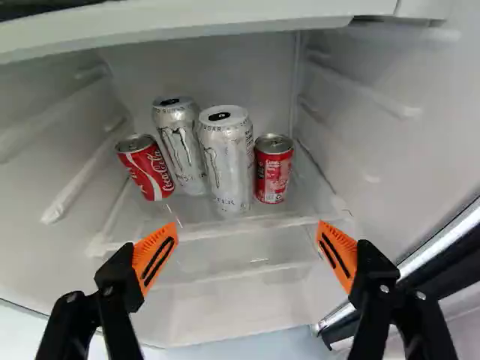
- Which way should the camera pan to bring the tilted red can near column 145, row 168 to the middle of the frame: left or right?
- Left
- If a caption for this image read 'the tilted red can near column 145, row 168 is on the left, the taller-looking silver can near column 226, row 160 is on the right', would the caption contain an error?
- No
